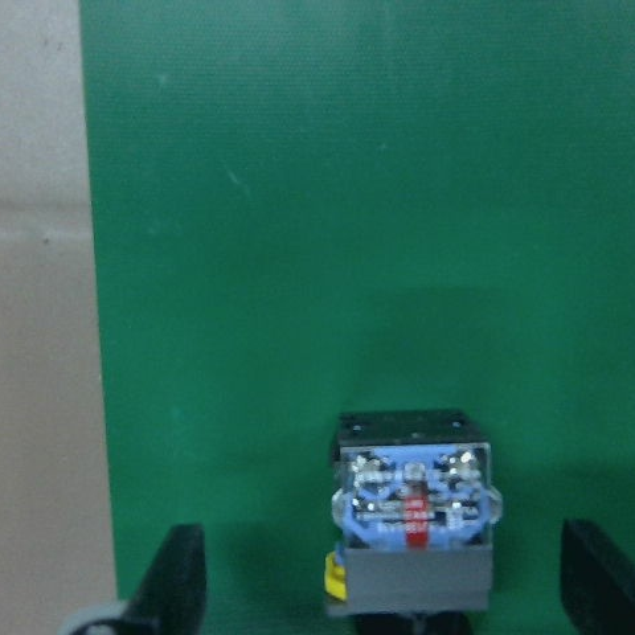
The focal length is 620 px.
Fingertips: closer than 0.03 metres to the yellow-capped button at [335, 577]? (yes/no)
yes
